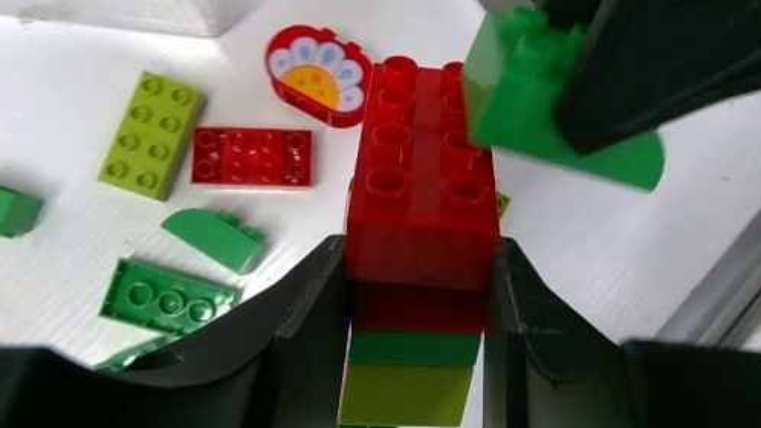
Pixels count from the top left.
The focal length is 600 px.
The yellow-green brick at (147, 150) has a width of 34 millimetres.
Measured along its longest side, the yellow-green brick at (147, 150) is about 63 millimetres.
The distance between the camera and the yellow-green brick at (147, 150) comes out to 312 millimetres.
